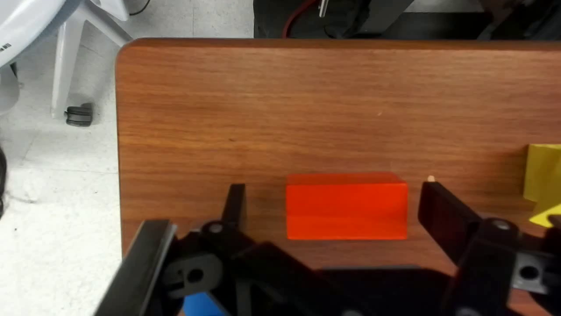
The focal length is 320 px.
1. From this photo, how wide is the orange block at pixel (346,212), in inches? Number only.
1.4
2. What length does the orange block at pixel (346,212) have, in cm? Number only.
5.8
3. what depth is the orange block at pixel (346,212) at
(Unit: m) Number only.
0.157
